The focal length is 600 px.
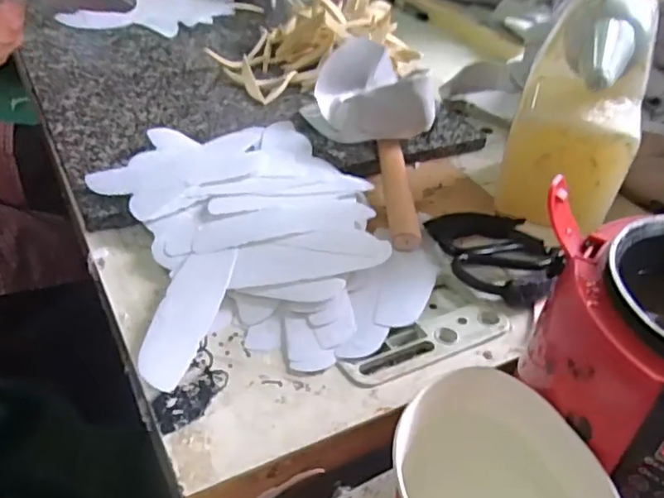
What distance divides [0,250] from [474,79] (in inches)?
25.43

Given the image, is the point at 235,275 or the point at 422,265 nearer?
the point at 235,275

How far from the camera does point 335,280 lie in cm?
47.7

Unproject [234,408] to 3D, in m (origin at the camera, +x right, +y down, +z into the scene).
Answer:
(-0.064, 0.105, 0.397)

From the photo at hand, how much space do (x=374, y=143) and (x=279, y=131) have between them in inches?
4.35

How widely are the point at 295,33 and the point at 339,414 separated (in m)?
0.580

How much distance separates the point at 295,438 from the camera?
38.3 cm

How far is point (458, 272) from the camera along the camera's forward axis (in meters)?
0.516

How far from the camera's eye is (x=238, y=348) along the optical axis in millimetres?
439

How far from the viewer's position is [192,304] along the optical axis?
17.59 inches

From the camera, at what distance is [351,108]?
2.083ft

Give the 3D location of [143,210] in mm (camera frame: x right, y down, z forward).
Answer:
(-163, -33, 520)

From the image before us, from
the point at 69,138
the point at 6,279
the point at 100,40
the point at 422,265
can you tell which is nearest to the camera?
the point at 422,265

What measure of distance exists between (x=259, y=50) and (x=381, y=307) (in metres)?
0.476

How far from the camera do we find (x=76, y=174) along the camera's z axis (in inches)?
22.36

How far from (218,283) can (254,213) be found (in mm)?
89

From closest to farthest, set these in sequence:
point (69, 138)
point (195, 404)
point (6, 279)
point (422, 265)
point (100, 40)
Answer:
1. point (195, 404)
2. point (422, 265)
3. point (69, 138)
4. point (6, 279)
5. point (100, 40)

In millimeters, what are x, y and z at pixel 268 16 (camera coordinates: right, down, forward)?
(-104, -381, 989)

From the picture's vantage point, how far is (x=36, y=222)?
811mm

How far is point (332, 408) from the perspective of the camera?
1.326 feet

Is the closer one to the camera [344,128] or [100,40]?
[344,128]

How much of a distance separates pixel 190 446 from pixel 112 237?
0.229m
